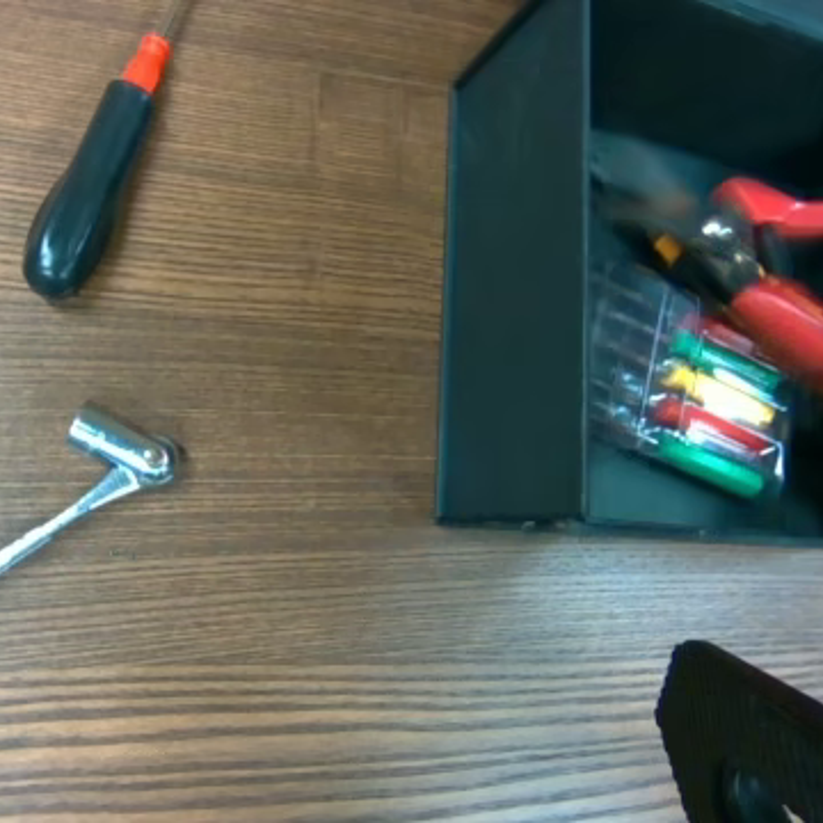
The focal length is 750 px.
the screwdriver at 74,227 left/right from fingers: Left 7.5 cm
the metal socket wrench at 145,456 left or right of hand: Left
Image-frame vertical shift to point the fingers at the screwdriver at 74,227: Up
the metal socket wrench at 145,456 z distance from camera: 22.9 cm
